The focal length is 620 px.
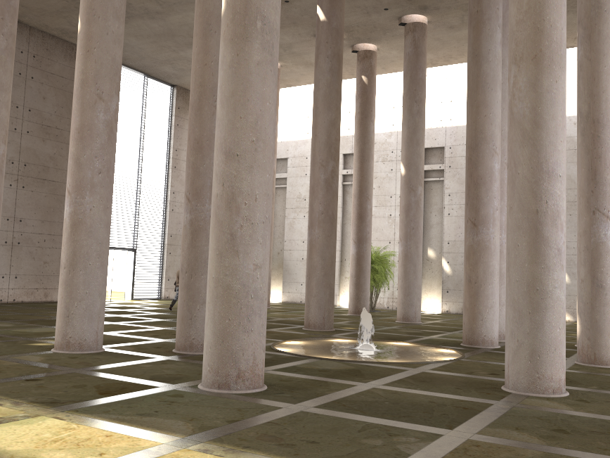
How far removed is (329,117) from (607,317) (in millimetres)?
8816

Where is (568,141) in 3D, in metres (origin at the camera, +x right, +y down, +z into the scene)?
(10.65, -3.54, 24.85)

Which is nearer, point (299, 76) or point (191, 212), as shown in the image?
point (191, 212)

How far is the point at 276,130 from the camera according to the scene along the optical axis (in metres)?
26.7

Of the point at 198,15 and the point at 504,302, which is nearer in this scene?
the point at 198,15

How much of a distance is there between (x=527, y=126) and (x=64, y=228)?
785 cm

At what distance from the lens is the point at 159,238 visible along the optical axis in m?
30.1

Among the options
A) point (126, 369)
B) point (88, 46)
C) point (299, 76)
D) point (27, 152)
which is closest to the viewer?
point (126, 369)

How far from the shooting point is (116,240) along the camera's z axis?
2756 cm

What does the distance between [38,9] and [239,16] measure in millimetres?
17388

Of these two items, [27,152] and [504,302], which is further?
[27,152]

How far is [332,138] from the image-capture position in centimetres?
1701

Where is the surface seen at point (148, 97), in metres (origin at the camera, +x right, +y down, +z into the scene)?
(-7.40, -6.22, 29.57)

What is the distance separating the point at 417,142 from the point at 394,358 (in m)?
11.1

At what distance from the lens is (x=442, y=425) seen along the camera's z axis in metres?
6.39

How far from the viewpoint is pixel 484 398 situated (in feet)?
26.1

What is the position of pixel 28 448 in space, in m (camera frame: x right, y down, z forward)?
(-2.24, 1.78, 5.15)

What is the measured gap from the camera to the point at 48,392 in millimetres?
7378

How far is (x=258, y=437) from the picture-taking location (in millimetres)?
5699

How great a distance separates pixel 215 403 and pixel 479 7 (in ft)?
37.9

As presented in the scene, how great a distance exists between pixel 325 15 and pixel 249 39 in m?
9.90

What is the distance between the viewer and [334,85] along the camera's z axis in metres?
17.1

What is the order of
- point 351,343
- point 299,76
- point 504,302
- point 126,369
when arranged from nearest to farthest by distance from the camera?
point 126,369 < point 351,343 < point 504,302 < point 299,76
